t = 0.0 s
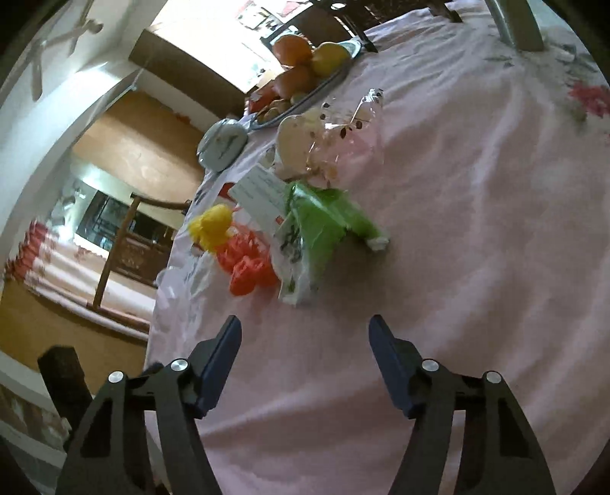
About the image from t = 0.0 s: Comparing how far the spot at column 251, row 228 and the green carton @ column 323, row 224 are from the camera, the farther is the spot at column 251, row 228.
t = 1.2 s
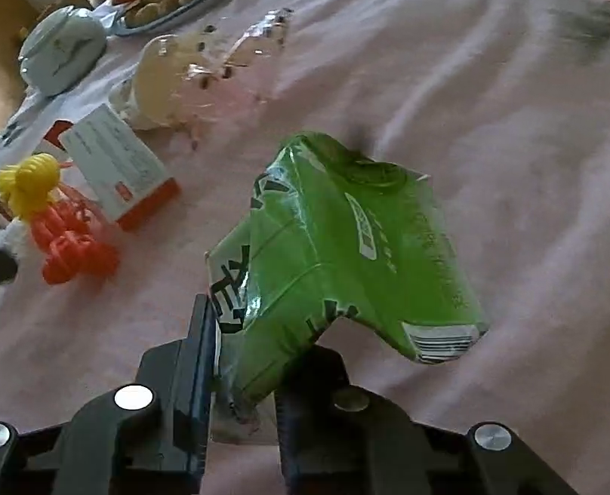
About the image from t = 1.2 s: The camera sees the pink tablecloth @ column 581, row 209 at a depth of 15.4cm.
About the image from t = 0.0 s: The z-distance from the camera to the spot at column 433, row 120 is 15.3cm.
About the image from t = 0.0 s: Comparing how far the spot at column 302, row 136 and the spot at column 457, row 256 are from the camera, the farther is the spot at column 302, row 136.
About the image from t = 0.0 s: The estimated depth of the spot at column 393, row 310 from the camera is 12.7cm.
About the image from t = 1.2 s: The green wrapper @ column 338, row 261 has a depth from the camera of 8.7cm.
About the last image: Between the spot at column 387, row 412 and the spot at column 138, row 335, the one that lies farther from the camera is the spot at column 138, row 335.
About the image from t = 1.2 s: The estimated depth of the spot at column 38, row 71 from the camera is 51.5cm.
